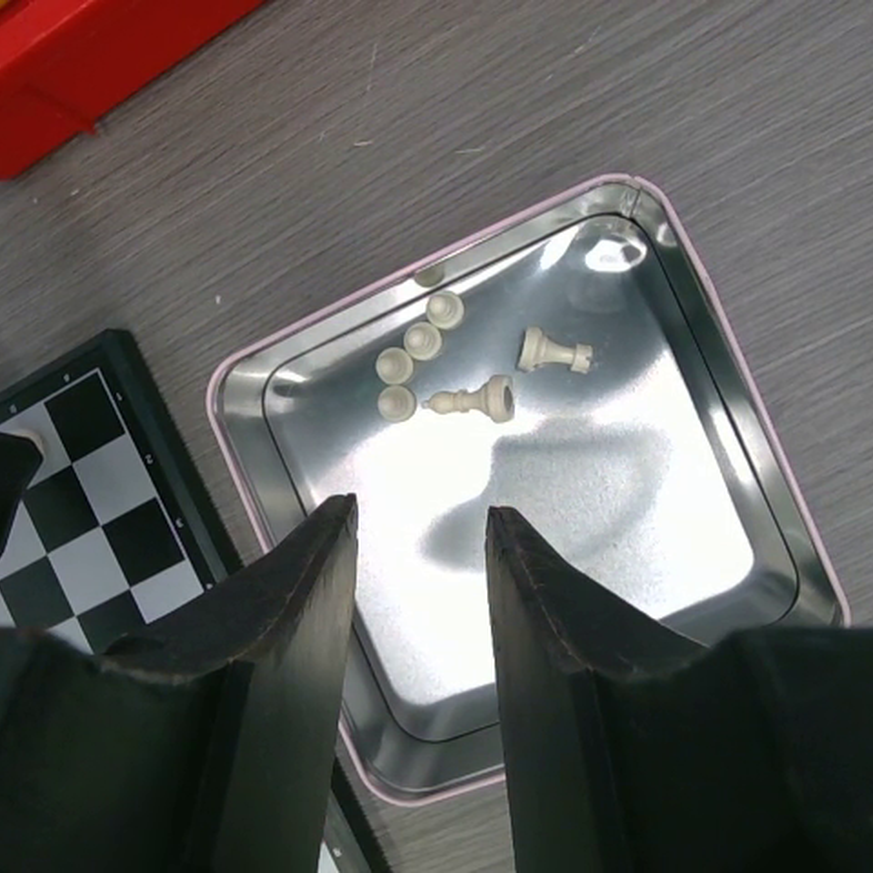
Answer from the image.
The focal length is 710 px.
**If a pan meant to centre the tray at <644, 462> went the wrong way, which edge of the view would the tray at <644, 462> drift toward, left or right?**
Right

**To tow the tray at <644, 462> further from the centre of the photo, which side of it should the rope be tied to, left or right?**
Right

